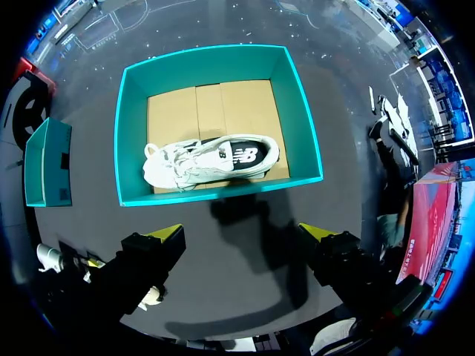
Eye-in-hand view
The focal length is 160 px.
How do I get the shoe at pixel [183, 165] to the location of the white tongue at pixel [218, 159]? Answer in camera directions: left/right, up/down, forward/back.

6.6 cm right, then 1.0 cm up, then 0.6 cm back

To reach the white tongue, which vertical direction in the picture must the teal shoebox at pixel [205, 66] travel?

Down

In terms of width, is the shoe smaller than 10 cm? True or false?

True

